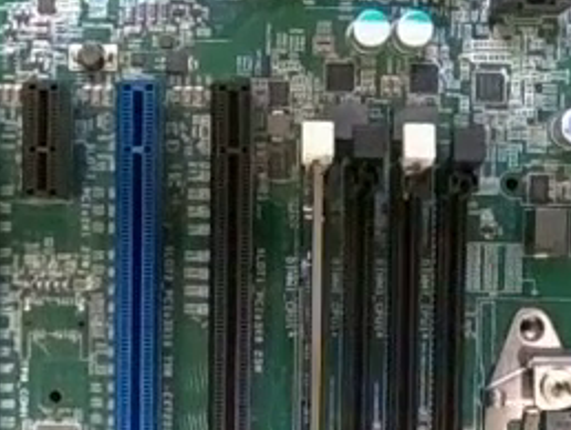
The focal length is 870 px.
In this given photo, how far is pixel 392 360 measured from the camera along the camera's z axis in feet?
0.642

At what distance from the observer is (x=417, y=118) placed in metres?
0.197

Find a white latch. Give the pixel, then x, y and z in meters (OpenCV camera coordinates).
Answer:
(317,142), at (0.006, -0.015, 0.181)

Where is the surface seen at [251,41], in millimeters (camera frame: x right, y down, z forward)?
(-8, -39, 199)

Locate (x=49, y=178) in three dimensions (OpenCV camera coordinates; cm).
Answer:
(-5.2, -0.8, 18.9)

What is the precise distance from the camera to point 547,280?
7.86 inches

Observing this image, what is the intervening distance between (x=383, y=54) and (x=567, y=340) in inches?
3.02

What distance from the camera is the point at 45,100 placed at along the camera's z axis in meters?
0.188

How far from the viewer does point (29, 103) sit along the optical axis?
0.616 feet

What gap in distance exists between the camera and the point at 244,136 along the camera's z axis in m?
0.191

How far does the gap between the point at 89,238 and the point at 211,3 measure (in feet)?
0.196

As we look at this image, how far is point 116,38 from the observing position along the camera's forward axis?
7.80 inches

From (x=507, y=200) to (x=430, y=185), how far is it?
2.0 cm

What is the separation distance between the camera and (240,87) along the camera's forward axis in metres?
0.190

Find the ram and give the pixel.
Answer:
(317, 375)

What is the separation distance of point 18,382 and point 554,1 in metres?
0.145
